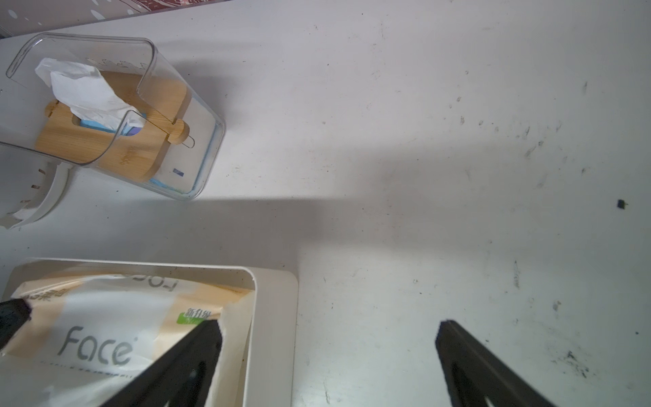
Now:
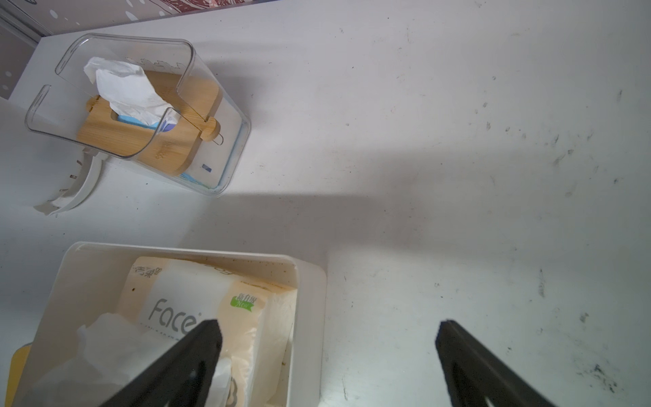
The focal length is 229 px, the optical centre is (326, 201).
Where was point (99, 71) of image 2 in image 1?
[52, 73]
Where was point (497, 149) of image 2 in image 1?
[471, 143]
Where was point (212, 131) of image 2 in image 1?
[180, 134]
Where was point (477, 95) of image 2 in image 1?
[451, 89]
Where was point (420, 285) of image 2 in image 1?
[399, 283]
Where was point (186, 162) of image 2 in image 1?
[153, 167]
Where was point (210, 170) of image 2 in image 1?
[182, 174]
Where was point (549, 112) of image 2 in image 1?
[519, 105]
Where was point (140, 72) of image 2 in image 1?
[96, 73]
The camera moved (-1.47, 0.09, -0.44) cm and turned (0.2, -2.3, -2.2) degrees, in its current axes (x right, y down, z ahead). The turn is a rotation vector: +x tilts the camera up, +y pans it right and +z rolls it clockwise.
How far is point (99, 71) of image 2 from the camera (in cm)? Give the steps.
In image 1: (52, 73)
Lens distortion: small, but non-square pixels can throw off triangulation
Depth by eye ≈ 21.0 cm
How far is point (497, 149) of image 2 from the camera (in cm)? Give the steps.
In image 1: (471, 143)
Lens distortion: small
Corrected for the turn = (471, 143) rotated by (-0.2, 2.3, 2.2) degrees = (486, 148)
Parallax in x = 486 - 497 = -11 px
Pixels from centre = 486 - 326 = 160 px
Depth = (focal length × move right - pixels from centre × move ahead) / parallax = (229 × (-1.47) - 160 × (-0.44)) / (-11) = (-336.63 - (-70.4)) / (-11) = -266.23 / (-11) = 24.2 cm
